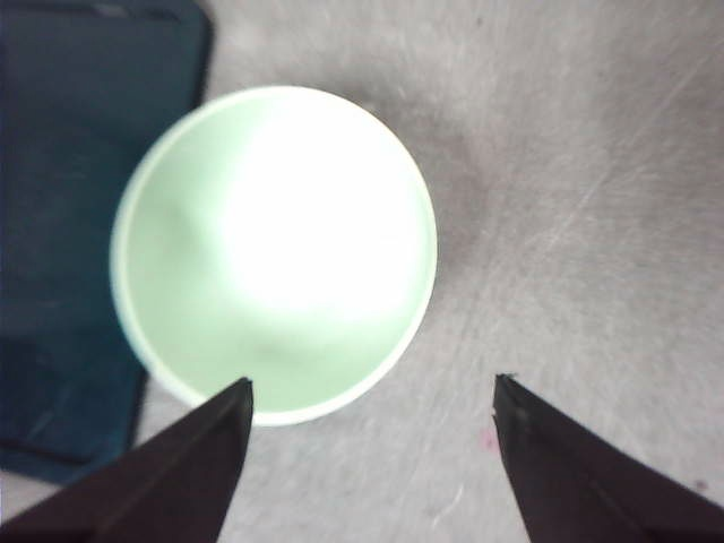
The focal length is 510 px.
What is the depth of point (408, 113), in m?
0.26
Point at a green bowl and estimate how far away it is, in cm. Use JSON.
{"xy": [275, 240], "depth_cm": 26.5}
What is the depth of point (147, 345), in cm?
21.7
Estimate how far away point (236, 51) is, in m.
0.28
